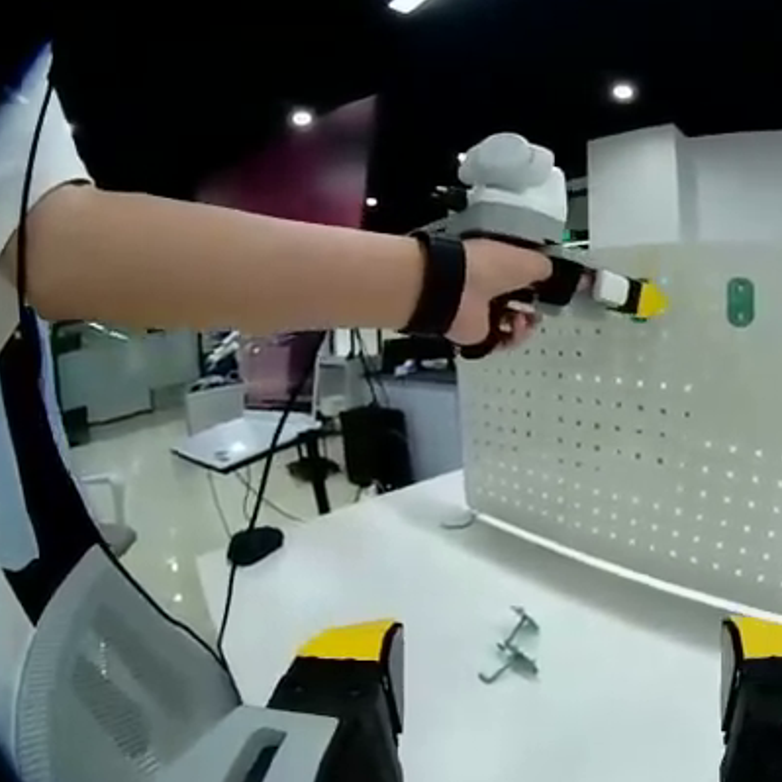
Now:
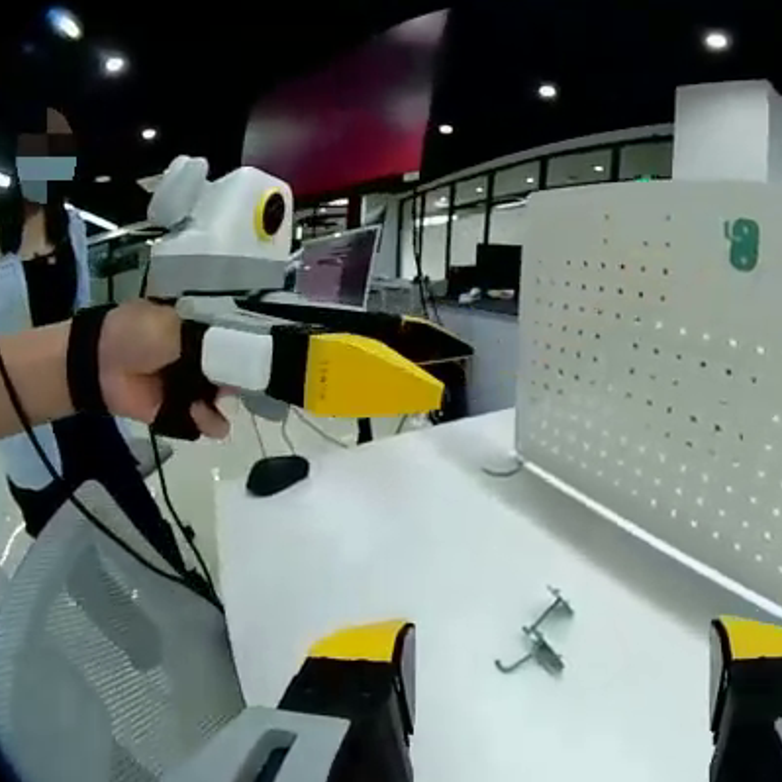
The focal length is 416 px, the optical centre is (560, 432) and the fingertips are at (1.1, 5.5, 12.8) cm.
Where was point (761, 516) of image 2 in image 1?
[709, 529]
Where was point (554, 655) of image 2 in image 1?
[529, 662]
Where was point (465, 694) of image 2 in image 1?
[451, 705]
